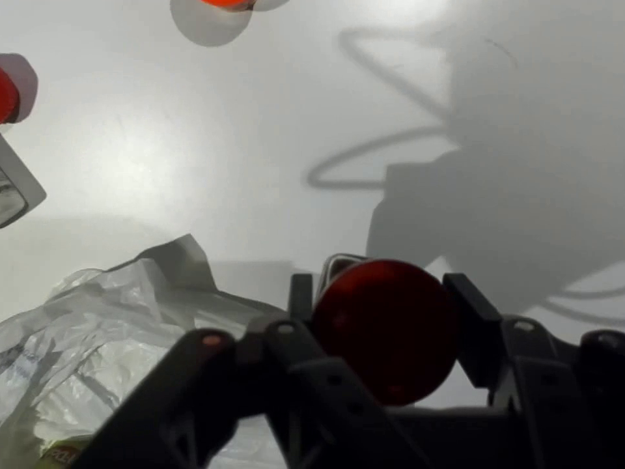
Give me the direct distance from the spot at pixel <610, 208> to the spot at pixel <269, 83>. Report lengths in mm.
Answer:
260
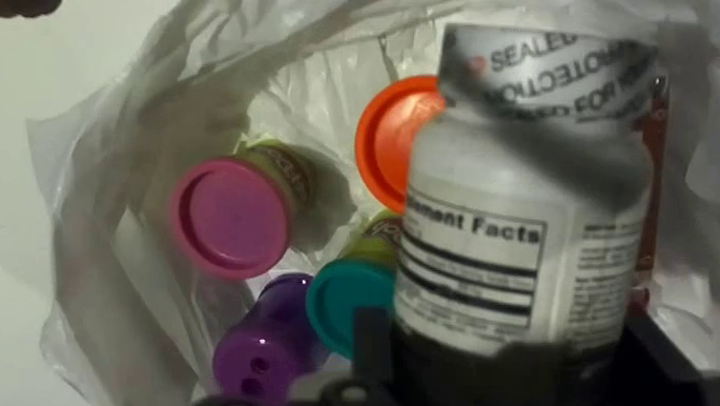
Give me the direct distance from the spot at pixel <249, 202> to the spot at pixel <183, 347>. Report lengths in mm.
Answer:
81
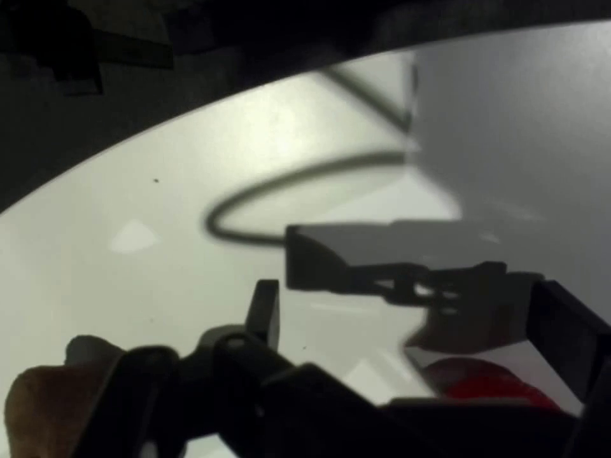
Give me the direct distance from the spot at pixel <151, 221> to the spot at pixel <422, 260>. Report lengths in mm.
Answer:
113
